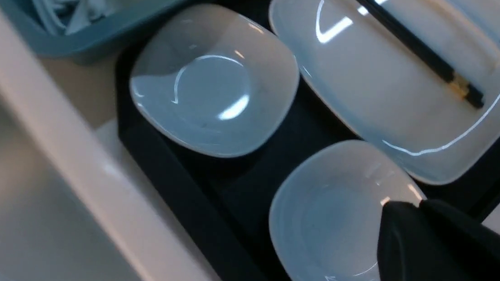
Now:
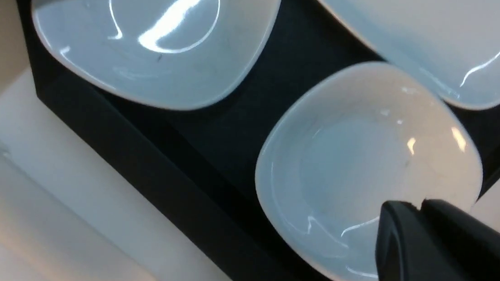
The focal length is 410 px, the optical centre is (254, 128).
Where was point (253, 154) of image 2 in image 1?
[265, 206]
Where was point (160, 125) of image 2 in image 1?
[198, 171]
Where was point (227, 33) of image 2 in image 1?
[255, 113]
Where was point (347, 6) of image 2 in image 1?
[339, 108]
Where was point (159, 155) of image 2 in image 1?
[197, 189]
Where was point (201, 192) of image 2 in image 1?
[225, 223]
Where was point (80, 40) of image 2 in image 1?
[155, 102]
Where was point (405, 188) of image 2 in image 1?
hidden
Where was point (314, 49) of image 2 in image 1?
[315, 134]
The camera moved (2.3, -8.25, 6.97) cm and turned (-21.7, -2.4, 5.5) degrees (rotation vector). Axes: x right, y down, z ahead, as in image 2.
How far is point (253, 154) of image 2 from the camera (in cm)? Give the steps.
Match in image 1: (265, 206)
Lens distortion: small
With the camera's turn undone = (265, 206) rotated by (21.7, 2.4, -5.5) degrees = (282, 47)
Disparity in y = 47 − 154 = -107 px
Pixels from centre = 47 − 128 = -81 px
Depth = (focal length × move down − pixels from centre × move ahead) ÷ disparity = (410 × (-8.25) − (-81) × 6.97) ÷ (-107) = (-3382.5 − (-564.57)) ÷ (-107) = -2817.93 ÷ (-107) = 26.3 cm
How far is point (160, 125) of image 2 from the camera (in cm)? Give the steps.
Match in image 1: (198, 171)
Lens distortion: small
With the camera's turn undone = (198, 171) rotated by (21.7, 2.4, -5.5) degrees = (211, 18)
Disparity in y = 18 − 125 = -107 px
Pixels from centre = 18 − 128 = -110 px
Depth = (focal length × move down − pixels from centre × move ahead) ÷ disparity = (410 × (-8.25) − (-110) × 6.97) ÷ (-107) = (-3382.5 − (-766.7)) ÷ (-107) = -2615.8 ÷ (-107) = 24.4 cm
